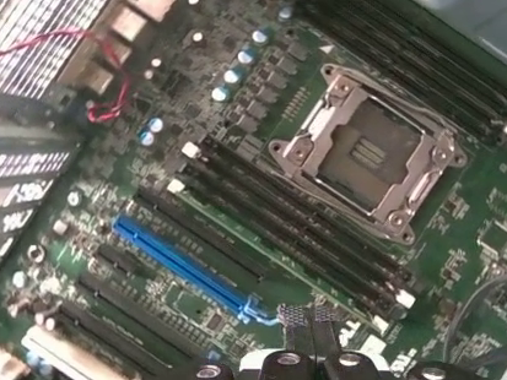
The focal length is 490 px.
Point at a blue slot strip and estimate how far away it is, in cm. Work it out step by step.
Pixel: (185, 270)
Endpoints: (117, 219), (268, 324)
Span in the image = √((268 - 117)² + (324 - 219)²) = 184 px
True span ≈ 10.7 cm
Distance from the camera = focal length × true span / span in the image = 490 × 10.7 / 184 = 28.5 cm
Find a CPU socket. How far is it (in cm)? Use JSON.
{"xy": [367, 151], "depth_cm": 29.1}
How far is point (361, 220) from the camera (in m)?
0.29
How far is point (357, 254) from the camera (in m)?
0.29
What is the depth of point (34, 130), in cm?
24.2
